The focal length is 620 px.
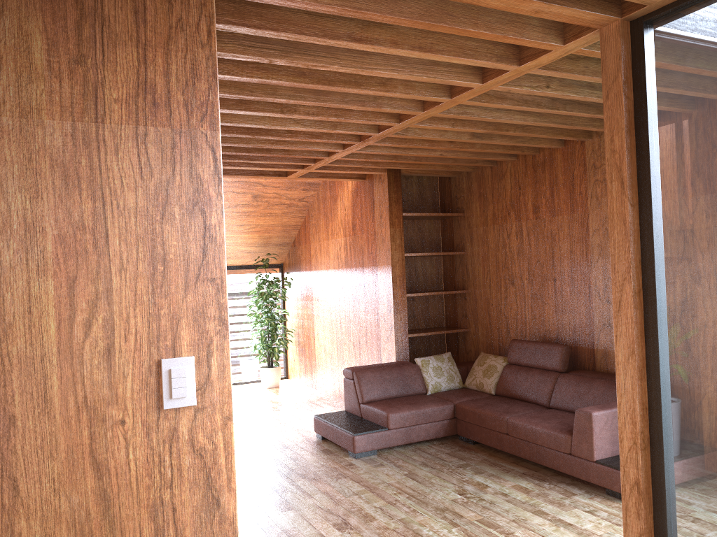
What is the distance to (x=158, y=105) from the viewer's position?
5.15 feet

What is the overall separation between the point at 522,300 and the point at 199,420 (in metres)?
4.19

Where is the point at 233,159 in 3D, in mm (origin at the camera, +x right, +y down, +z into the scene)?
(-1049, -873, 4818)

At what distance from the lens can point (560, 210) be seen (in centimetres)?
495

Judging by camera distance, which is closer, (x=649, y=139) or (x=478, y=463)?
(x=649, y=139)

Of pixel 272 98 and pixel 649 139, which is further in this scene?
pixel 272 98

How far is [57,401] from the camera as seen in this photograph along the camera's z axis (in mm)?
1449

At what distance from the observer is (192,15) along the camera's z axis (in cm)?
161

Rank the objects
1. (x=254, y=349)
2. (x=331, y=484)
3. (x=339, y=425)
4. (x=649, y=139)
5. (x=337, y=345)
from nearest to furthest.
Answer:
1. (x=649, y=139)
2. (x=331, y=484)
3. (x=339, y=425)
4. (x=337, y=345)
5. (x=254, y=349)

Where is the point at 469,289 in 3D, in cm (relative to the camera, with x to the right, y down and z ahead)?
(98, 17, 607)

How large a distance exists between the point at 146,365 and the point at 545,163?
4212mm

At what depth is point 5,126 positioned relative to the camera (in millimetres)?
1416

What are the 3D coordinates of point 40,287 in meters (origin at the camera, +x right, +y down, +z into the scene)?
(-0.76, 0.04, 1.44)

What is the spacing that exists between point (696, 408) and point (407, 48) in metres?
1.80

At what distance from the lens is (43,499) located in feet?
4.70

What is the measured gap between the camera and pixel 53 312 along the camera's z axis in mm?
1450

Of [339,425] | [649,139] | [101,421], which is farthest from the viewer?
[339,425]

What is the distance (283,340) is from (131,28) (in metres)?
6.55

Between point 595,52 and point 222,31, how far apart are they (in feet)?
5.29

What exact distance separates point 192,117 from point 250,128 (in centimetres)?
249

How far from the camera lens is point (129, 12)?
5.06 ft

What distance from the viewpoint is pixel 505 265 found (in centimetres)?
557
